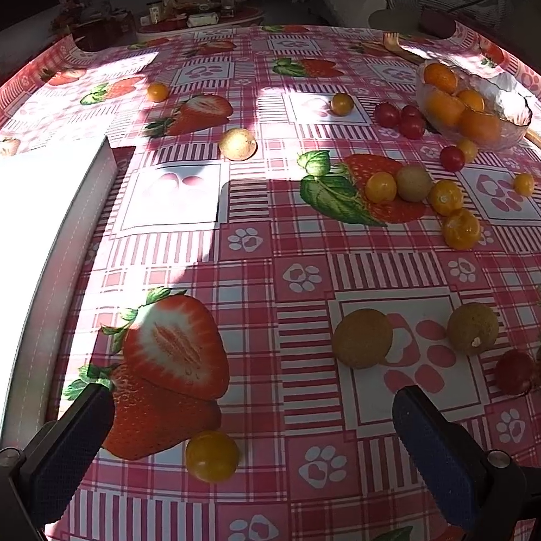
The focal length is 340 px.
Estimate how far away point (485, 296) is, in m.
0.157
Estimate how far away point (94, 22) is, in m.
2.308
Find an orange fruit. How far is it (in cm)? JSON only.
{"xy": [436, 74], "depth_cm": 23.4}
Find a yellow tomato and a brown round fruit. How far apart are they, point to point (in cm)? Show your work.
Yellow tomato: at (210, 454), depth ≈ 11.1 cm
Brown round fruit: at (364, 334), depth ≈ 13.1 cm
Difference in the image plane ≈ 7.4 cm
Depth difference = 13.1 - 11.1 = 2.0 cm
Straight-line distance = √(difference in the image plane² + depth difference²) = √(7.4² + 2.0²) = 7.7 cm
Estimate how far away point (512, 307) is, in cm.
15.2
